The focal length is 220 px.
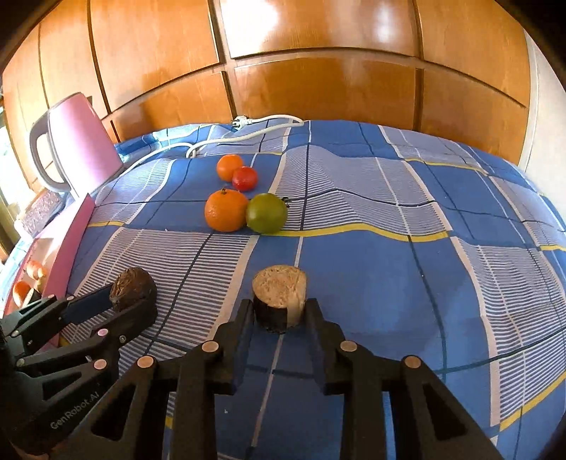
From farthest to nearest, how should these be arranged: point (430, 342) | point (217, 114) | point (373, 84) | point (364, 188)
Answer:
1. point (217, 114)
2. point (373, 84)
3. point (364, 188)
4. point (430, 342)

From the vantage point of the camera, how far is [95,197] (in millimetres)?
299

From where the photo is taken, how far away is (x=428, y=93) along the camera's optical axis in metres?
0.273

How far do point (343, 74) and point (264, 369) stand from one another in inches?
17.95

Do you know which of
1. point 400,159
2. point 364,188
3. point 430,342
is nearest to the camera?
point 430,342

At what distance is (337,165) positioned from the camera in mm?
236

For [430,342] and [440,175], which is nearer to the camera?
[430,342]

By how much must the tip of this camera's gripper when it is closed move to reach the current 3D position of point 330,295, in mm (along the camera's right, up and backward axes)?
(31, 7, 1)

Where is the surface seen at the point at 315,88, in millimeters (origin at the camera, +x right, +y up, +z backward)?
(72, 304, -334)

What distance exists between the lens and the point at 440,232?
14.8 centimetres

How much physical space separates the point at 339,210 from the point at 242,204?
0.082 metres

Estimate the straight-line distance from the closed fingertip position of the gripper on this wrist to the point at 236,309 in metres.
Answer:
0.027

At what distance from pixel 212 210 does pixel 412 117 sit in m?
0.434

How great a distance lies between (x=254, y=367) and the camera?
0.099 m

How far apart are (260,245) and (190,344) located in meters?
0.090

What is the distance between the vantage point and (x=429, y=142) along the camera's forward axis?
0.937 ft

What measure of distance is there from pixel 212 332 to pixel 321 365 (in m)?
0.072

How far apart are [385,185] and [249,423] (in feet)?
0.779

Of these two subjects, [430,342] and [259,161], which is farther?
[259,161]

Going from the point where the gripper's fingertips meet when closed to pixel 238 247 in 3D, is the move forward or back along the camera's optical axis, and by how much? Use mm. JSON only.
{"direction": "forward", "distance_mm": 41}

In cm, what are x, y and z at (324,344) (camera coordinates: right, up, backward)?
(1.8, -3.9, -7.9)

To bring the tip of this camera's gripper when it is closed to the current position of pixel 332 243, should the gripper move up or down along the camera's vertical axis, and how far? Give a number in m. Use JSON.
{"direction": "up", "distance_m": 0.039}

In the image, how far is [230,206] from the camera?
171mm

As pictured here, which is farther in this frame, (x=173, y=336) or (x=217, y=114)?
(x=217, y=114)

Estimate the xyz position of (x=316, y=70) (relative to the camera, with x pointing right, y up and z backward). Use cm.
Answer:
(7.3, 33.3, -30.5)

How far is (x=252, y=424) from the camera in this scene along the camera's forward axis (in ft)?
0.249

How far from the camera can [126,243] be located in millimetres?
193
